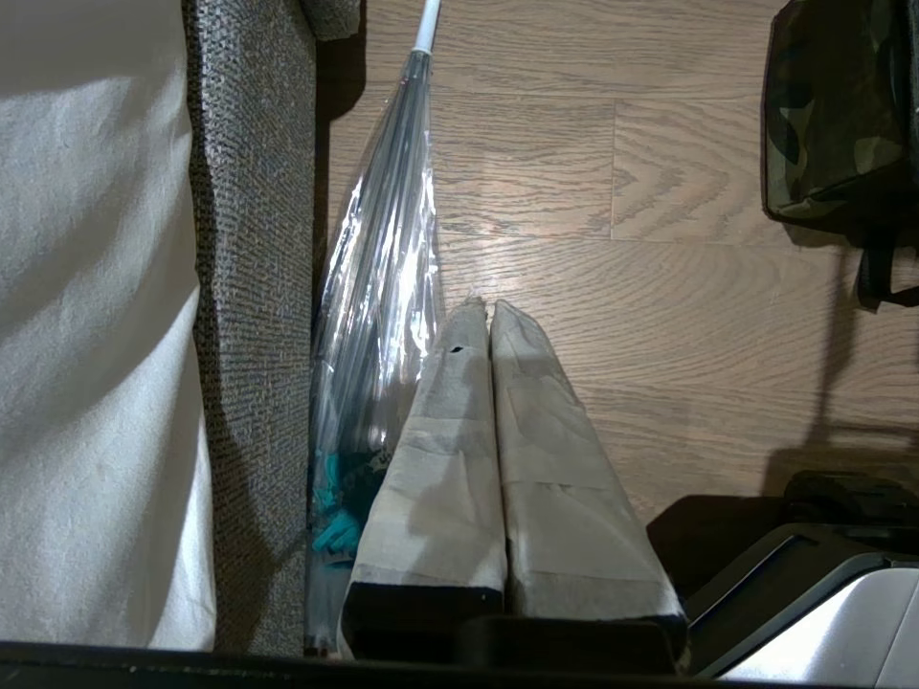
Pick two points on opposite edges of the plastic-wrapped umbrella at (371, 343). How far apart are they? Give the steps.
Real size ≈ 47.8 cm
Opposite edges: (305, 642), (428, 87)
Size in the image = √((428 − 305)² + (642 − 87)²) = 568 px
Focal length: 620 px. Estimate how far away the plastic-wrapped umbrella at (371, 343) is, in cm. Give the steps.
Depth = focal length × real size / size in the image = 620 × 47.8 / 568 = 52.2 cm
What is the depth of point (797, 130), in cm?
51.9
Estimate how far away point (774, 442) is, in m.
0.577
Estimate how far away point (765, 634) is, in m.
0.339
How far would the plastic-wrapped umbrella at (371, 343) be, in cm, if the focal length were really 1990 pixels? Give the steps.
Depth = focal length × real size / size in the image = 1990 × 47.8 / 568 = 167.5 cm
